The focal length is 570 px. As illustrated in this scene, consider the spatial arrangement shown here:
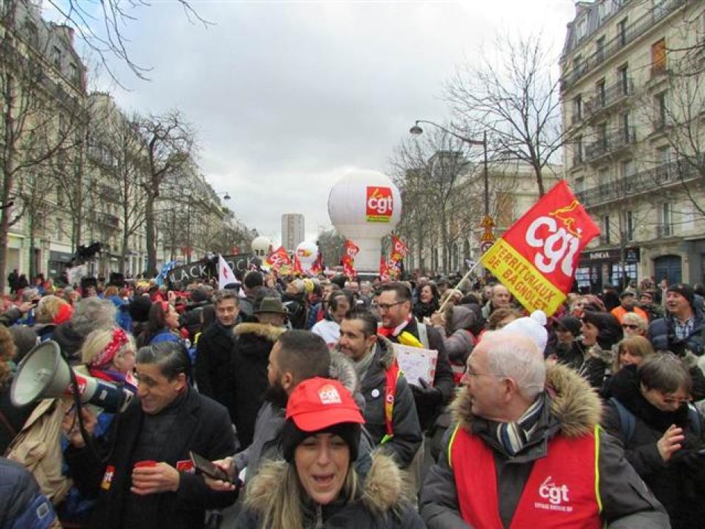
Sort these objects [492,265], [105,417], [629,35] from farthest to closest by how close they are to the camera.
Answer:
[629,35] > [492,265] > [105,417]

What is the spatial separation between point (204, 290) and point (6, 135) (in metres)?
7.09

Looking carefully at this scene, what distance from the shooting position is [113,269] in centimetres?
5991

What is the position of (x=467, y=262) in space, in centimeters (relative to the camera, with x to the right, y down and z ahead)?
(500, -10, 2494)

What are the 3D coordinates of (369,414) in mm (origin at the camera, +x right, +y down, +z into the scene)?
(98, 843, 3215)

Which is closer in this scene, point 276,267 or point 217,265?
point 217,265

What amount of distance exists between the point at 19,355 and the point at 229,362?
5.66ft

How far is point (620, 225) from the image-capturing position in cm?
2905

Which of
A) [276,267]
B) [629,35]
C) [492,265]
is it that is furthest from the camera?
[629,35]

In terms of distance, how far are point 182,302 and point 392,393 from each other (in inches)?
327

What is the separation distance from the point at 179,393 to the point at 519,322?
2.10 m

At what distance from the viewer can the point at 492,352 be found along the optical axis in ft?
7.62

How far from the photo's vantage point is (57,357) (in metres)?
2.19

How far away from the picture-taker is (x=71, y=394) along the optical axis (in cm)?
245

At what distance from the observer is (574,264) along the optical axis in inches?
235

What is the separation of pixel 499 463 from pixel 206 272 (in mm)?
13509

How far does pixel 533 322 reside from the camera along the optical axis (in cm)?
377

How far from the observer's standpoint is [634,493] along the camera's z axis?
2.07m

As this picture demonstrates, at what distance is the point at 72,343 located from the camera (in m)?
4.15

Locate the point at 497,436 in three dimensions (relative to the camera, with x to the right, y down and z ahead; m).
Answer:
(0.56, 0.66, 2.21)

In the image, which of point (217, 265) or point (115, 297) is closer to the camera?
point (115, 297)

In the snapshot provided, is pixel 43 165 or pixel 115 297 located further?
pixel 43 165

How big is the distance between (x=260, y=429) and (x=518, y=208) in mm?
61554
